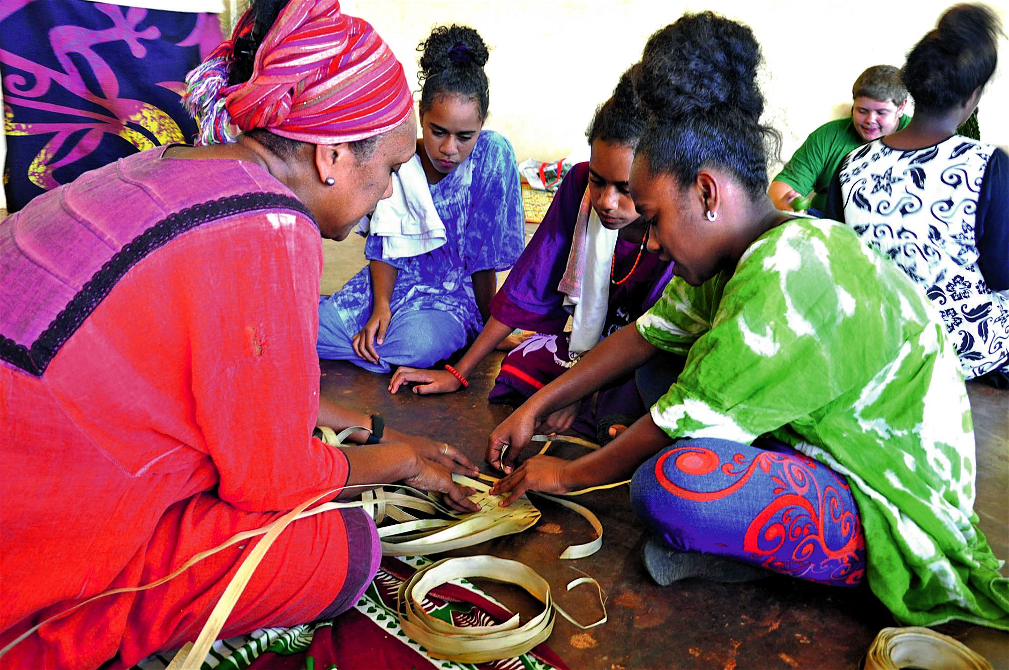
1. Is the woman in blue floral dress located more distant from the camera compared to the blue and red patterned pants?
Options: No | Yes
Yes
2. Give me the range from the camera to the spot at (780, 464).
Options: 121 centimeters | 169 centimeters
169 centimeters
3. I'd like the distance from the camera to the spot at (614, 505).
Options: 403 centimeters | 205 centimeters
205 centimeters
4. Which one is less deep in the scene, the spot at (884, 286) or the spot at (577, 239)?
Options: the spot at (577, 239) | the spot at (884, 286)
the spot at (884, 286)
